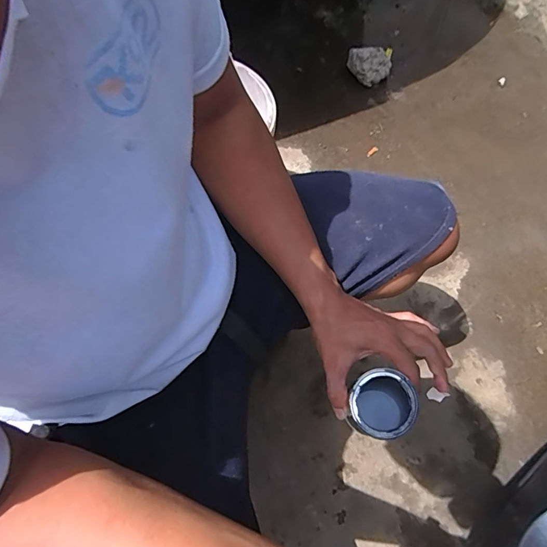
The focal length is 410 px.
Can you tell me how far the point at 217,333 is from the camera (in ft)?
1.507

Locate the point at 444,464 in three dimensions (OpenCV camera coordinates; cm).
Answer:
(31.1, 34.7, 70.0)

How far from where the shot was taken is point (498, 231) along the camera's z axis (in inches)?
37.68

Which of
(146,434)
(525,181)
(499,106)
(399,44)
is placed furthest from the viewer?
(399,44)

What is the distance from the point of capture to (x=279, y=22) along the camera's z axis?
4.540ft

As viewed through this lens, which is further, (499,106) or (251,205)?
(499,106)

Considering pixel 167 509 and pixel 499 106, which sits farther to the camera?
pixel 499 106

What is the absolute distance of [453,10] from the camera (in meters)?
1.400

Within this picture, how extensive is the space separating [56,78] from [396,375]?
14.88 inches

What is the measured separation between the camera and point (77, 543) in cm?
24.0

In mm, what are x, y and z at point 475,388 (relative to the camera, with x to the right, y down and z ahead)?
(401, 229, 774)

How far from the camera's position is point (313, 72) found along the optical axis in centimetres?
129.2

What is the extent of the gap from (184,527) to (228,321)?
0.242 metres

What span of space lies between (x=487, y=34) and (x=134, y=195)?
4.780 ft

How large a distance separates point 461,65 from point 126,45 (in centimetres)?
125.2

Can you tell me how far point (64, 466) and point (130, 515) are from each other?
2.31 inches

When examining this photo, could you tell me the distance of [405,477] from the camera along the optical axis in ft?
2.265

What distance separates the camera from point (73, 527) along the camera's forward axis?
24.5cm

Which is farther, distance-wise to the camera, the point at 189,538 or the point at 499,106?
the point at 499,106

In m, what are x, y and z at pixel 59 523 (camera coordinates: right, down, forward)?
(-0.126, 0.149, 0.246)

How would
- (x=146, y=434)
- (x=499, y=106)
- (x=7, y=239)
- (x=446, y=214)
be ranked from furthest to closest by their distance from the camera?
1. (x=499, y=106)
2. (x=446, y=214)
3. (x=146, y=434)
4. (x=7, y=239)

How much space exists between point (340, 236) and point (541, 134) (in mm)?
980

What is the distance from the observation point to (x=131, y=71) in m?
0.265
